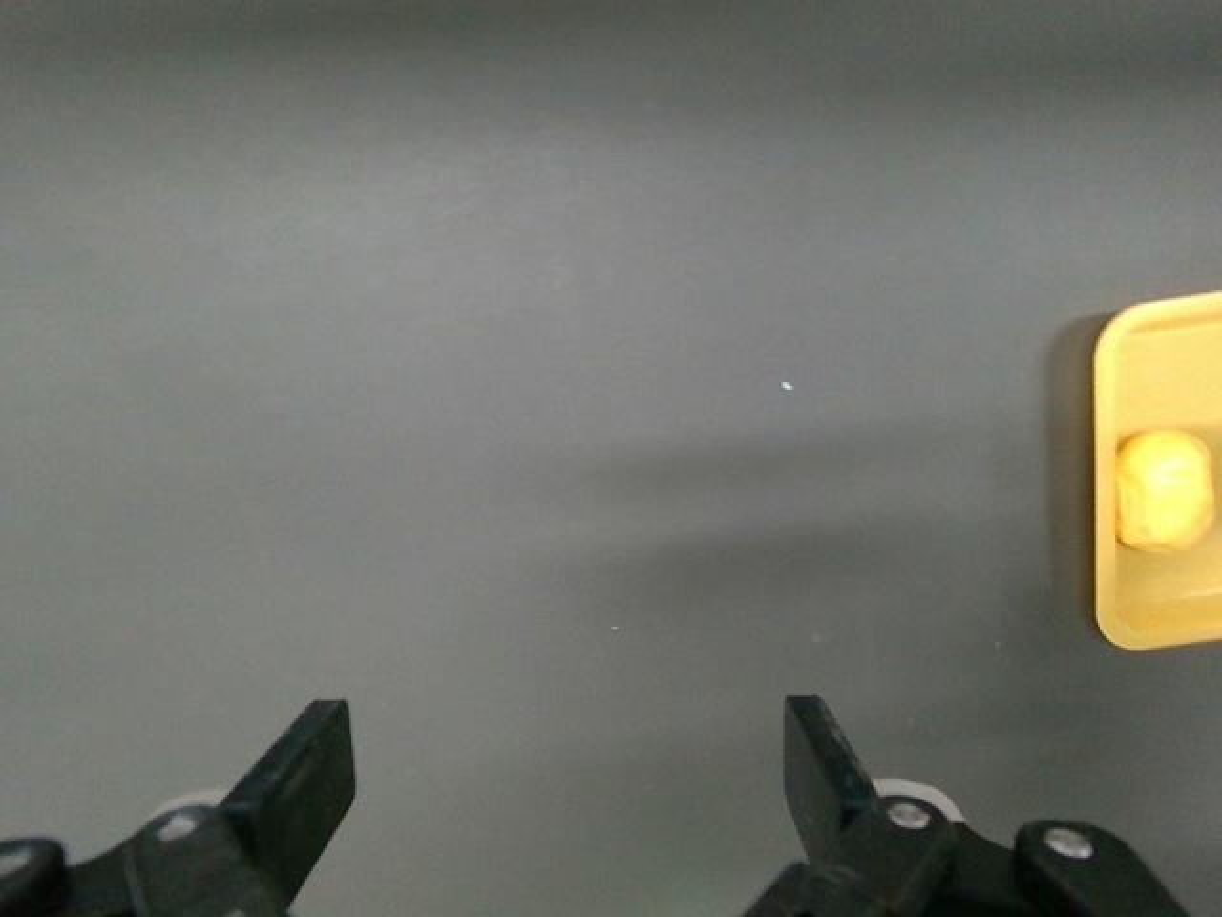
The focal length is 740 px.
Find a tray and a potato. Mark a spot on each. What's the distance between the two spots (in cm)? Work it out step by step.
Tray: pixel (1146, 352), depth ≈ 54.7 cm
Potato: pixel (1163, 490), depth ≈ 52.0 cm
Gap across the image ≈ 10.2 cm
Depth gap = 54.7 - 52.0 = 2.7 cm
Straight-line distance = √(gap across the image² + depth gap²) = √(10.2² + 2.7²) = 10.6 cm
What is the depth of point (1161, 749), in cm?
61.6
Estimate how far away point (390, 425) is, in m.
0.543
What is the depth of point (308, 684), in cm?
58.1
